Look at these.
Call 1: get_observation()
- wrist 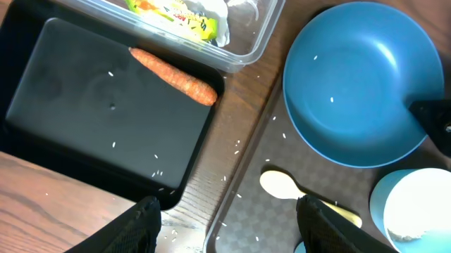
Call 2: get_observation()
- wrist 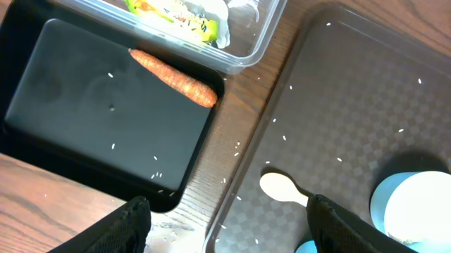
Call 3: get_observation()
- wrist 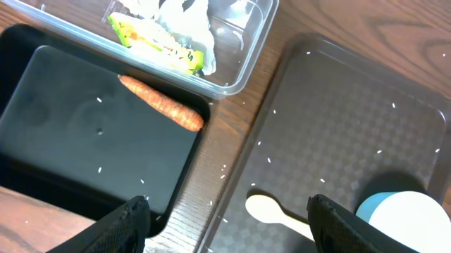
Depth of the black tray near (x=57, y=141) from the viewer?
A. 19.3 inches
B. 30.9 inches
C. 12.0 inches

C

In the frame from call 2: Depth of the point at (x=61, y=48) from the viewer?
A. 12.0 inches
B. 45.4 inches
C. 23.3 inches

A

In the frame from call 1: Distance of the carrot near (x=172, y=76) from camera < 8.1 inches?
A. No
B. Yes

A

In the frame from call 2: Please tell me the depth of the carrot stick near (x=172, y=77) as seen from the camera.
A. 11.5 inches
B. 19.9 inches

A

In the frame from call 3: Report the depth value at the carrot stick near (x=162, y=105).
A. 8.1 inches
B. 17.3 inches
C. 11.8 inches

C

